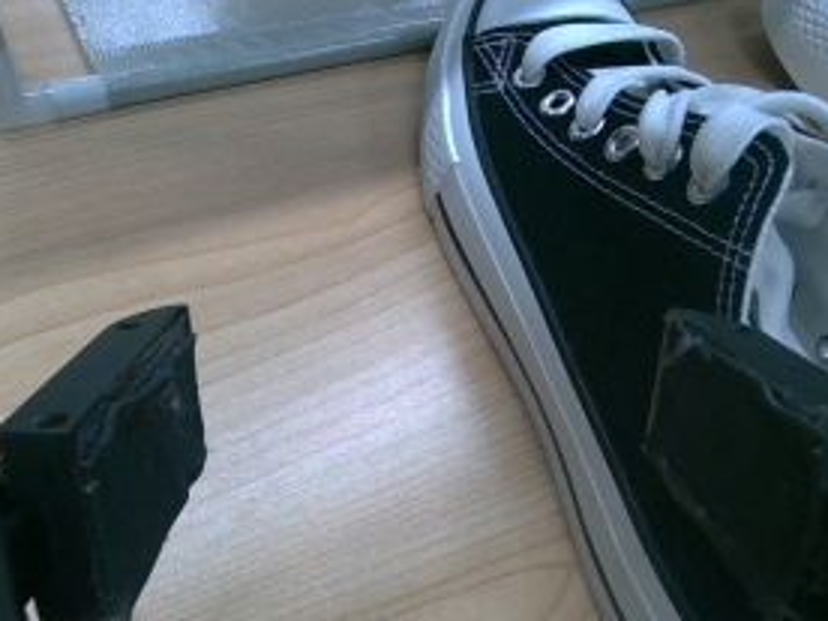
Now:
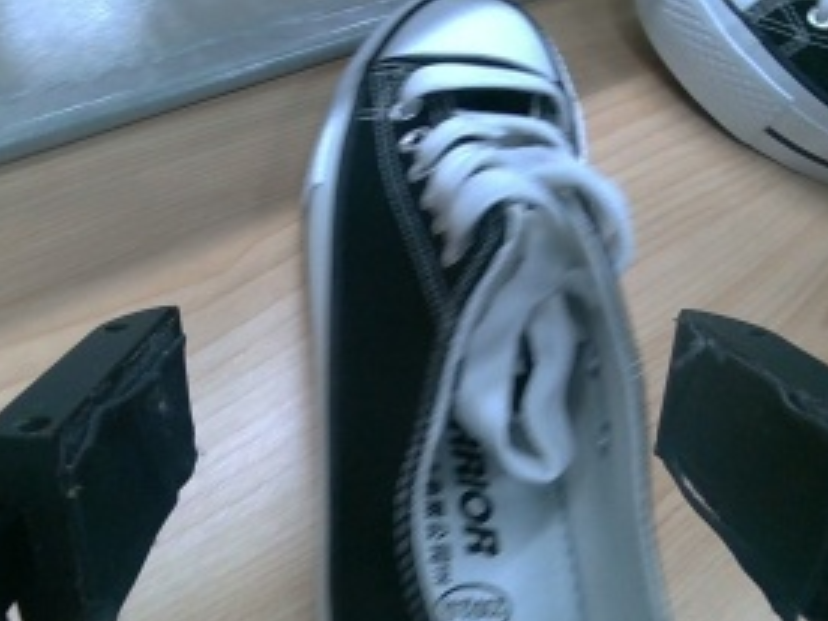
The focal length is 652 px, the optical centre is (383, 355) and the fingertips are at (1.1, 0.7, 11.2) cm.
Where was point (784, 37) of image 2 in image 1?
out of view
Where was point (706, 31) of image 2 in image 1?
out of view
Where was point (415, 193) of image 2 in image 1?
[592, 149]
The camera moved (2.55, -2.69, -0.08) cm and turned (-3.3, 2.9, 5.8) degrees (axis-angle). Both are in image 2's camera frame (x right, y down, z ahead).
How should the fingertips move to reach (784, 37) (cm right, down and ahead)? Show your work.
In image 1: out of view, so can't triangulate
Estimated depth ≈ 24.8 cm
Right of the camera ≈ 15.4 cm
Down from the camera ≈ -12.3 cm
From the fingertips = (right, down, depth) - fingertips = (15.4, -12.3, 24.8) - (1.1, 0.7, 11.2) = (14.3, -13.0, 13.6) cm
Between the fingers? no
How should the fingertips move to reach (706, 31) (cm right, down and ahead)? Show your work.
In image 1: out of view, so can't triangulate
Estimated depth ≈ 25.9 cm
Right of the camera ≈ 13.0 cm
Down from the camera ≈ -13.0 cm
From the fingertips = (right, down, depth) - fingertips = (13.0, -13.0, 25.9) - (1.1, 0.7, 11.2) = (11.9, -13.7, 14.7) cm
Between the fingers? no
